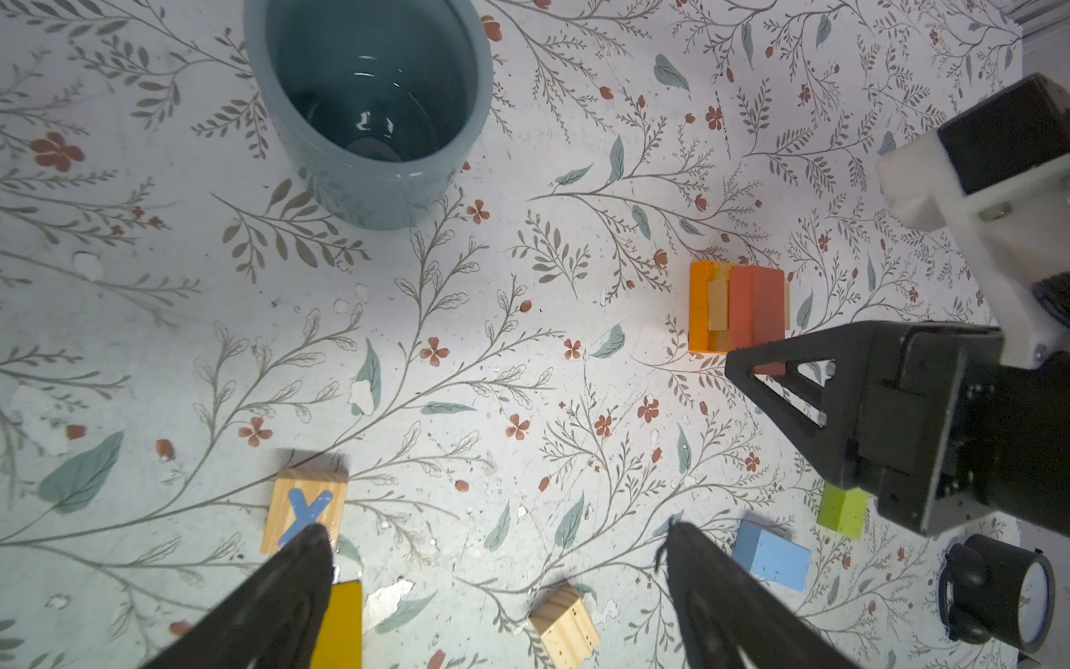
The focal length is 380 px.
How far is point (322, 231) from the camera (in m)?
0.183
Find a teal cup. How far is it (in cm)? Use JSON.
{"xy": [373, 73], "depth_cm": 17.7}
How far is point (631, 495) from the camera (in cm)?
24.3
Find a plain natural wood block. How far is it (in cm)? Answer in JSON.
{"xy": [562, 623], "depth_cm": 20.8}
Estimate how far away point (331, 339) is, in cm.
18.3
